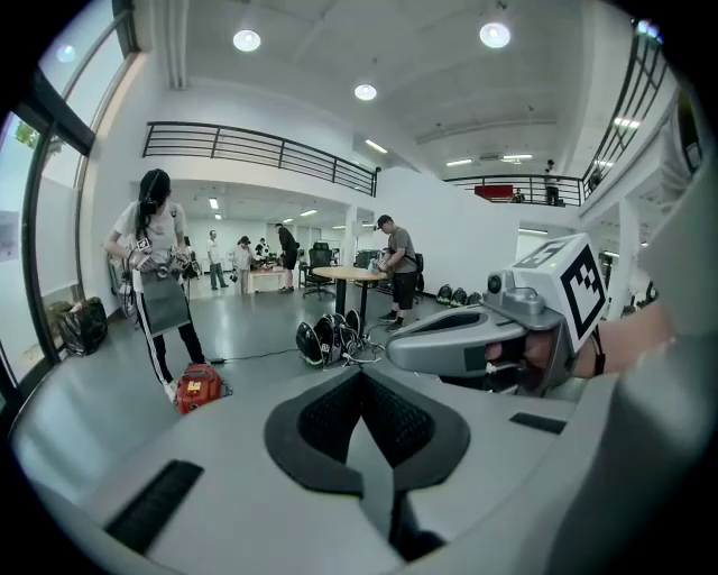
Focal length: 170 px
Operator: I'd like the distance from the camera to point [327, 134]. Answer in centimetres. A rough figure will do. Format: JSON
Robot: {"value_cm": 380}
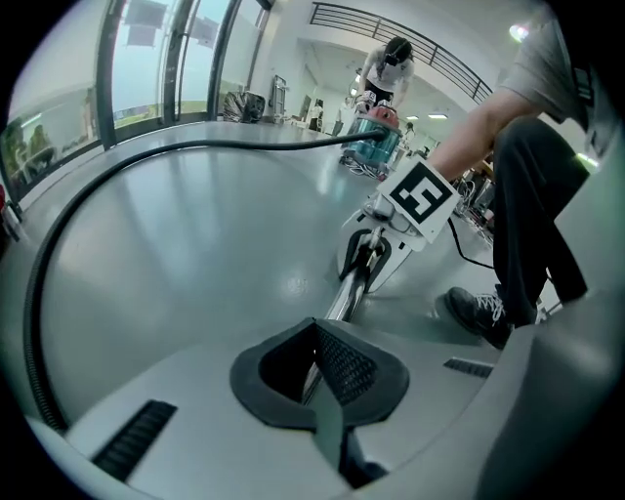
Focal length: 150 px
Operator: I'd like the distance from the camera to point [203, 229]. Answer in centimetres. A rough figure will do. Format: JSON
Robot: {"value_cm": 24}
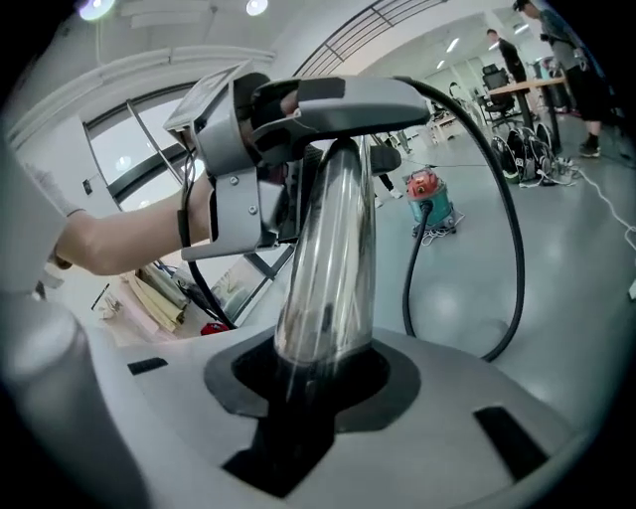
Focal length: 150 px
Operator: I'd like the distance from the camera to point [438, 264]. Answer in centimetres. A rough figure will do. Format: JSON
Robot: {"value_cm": 81}
